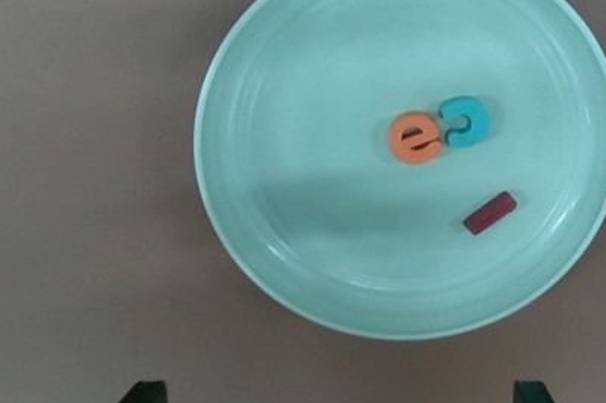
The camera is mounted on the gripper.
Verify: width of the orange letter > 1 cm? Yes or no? Yes
